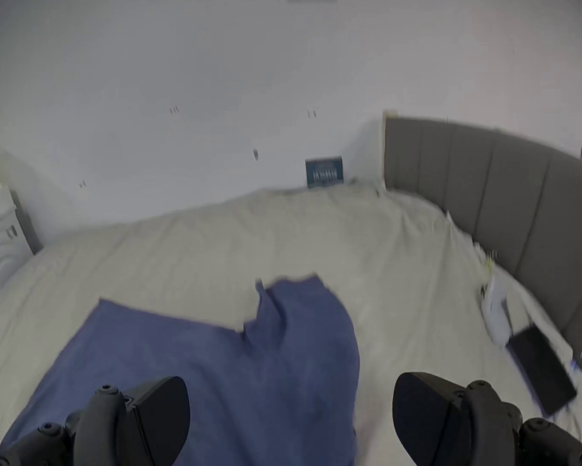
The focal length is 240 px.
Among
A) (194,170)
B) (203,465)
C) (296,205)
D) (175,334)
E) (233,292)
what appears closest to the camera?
(203,465)

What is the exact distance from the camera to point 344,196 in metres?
1.001

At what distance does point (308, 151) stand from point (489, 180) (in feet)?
2.687

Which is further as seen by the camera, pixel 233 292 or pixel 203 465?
pixel 233 292

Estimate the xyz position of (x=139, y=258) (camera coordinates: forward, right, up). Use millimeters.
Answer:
(733, -522, -72)

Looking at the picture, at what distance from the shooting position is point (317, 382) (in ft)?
0.953

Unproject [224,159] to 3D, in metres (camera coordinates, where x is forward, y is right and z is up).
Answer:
(1.076, -0.304, 0.342)

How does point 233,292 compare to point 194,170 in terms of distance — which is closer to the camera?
point 233,292

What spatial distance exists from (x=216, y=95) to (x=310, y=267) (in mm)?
882

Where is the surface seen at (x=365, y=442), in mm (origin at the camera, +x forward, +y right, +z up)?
(217, 94, -256)

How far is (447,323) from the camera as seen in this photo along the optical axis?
0.361 metres

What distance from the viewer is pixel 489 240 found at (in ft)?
1.398

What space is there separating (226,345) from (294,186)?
0.908m

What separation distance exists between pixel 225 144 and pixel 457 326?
1081 millimetres

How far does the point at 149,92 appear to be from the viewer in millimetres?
893

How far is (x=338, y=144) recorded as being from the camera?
111.3cm

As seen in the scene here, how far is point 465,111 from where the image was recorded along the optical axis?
1081mm

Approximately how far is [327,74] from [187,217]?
909mm

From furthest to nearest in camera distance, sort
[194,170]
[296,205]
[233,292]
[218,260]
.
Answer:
[194,170] → [296,205] → [218,260] → [233,292]

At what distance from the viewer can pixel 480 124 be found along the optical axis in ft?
3.656

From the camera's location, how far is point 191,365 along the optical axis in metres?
0.330

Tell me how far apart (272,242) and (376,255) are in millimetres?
297

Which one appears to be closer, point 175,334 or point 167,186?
point 175,334
